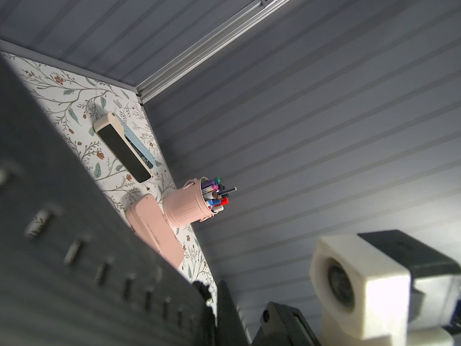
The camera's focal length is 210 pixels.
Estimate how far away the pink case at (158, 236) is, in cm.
43.3
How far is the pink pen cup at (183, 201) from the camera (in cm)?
50.4
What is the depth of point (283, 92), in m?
0.546
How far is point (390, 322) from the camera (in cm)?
8.4
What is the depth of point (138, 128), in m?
0.551
